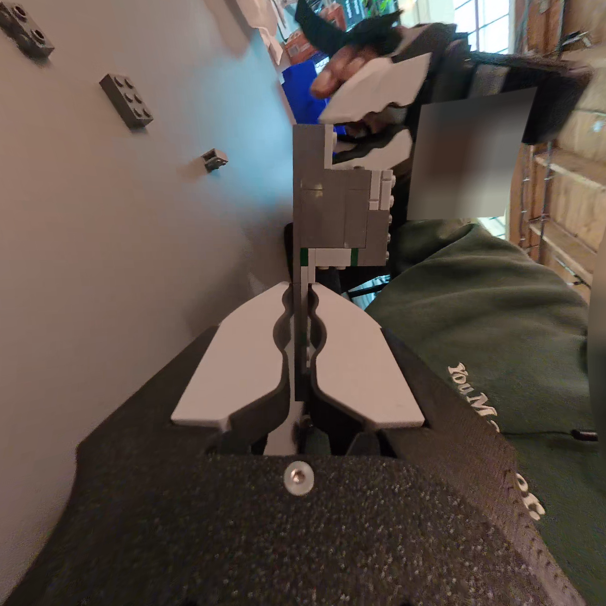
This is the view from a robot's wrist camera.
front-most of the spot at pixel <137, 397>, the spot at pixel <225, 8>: spot at pixel <137, 397>
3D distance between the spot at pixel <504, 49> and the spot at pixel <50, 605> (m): 6.450
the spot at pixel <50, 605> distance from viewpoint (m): 0.036
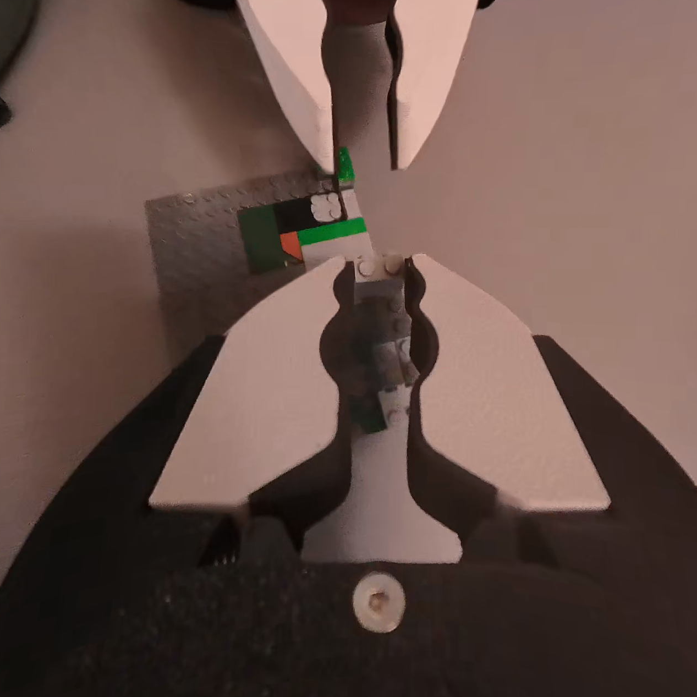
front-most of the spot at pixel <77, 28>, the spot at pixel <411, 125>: spot at pixel <411, 125>
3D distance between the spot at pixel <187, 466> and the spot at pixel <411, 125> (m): 0.110
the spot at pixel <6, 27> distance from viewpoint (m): 0.215
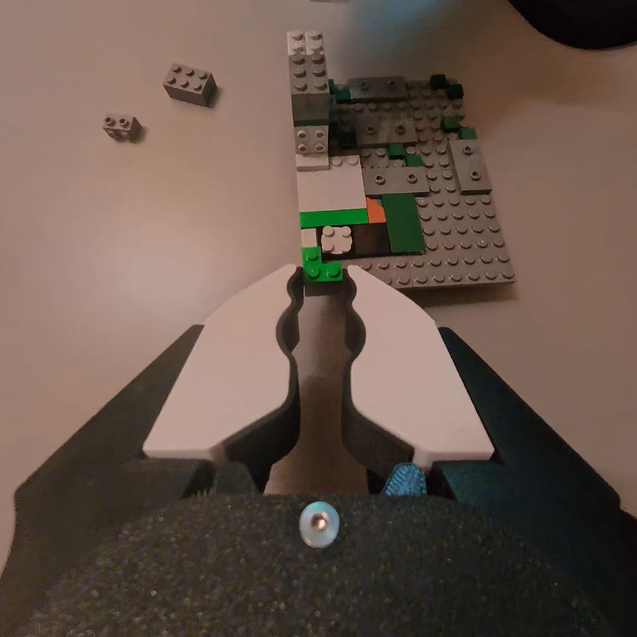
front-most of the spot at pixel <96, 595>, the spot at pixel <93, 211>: spot at pixel <96, 595>
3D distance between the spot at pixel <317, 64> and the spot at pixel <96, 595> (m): 0.166
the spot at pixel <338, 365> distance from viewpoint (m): 0.166
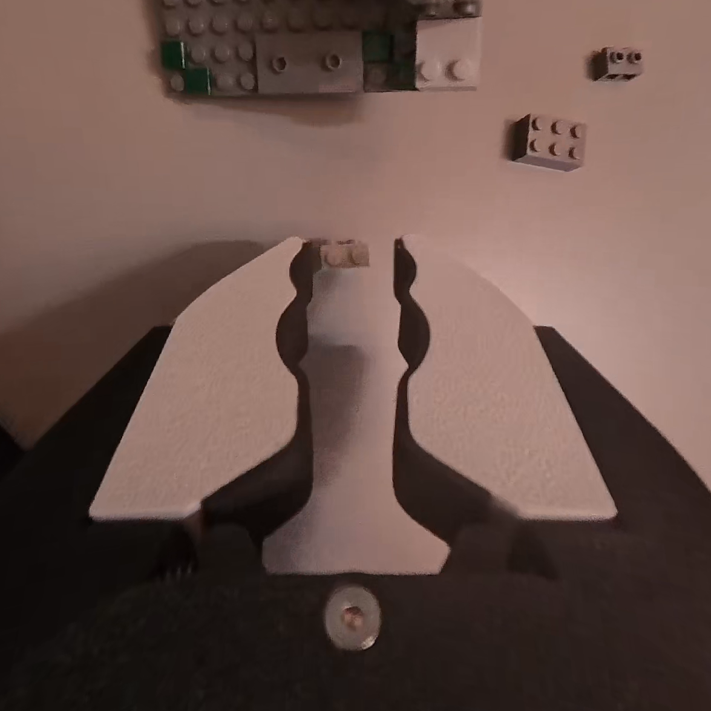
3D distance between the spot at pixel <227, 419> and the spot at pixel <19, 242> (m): 0.117
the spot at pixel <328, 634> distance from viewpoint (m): 0.054
